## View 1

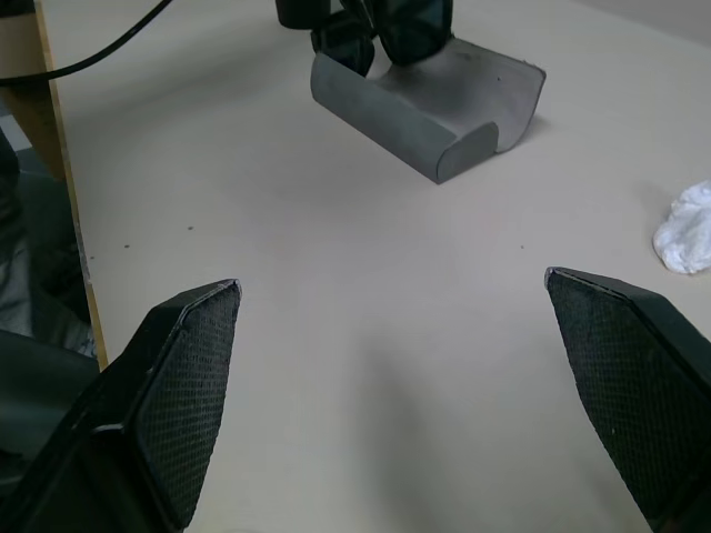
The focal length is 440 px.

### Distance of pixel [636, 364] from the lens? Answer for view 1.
2.7 inches.

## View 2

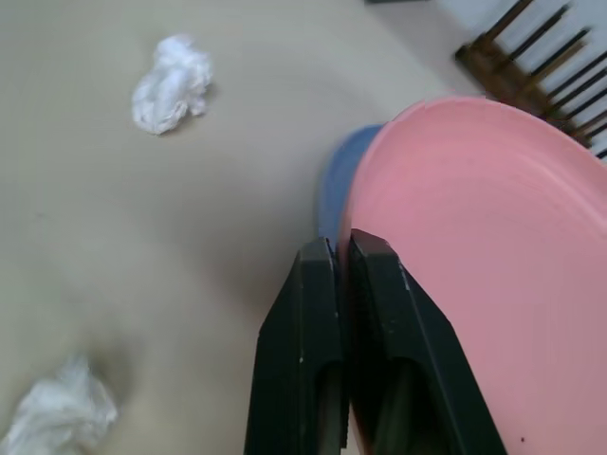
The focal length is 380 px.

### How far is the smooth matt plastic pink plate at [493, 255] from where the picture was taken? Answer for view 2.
6.0 inches.

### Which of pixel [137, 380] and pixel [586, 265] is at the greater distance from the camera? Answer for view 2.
Pixel [586, 265].

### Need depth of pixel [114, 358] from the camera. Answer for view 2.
5.4 inches.

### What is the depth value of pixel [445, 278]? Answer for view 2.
5.3 inches.

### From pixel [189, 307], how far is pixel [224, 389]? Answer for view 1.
0.9 inches.

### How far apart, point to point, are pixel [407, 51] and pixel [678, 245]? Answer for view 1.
8.8 inches.

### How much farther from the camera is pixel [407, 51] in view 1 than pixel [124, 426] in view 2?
7.9 inches.

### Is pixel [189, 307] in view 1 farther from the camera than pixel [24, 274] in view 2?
Nope.

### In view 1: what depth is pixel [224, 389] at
3.4 inches.

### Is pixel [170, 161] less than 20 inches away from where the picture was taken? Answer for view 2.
Yep.

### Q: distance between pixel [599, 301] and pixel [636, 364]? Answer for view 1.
0.6 inches.

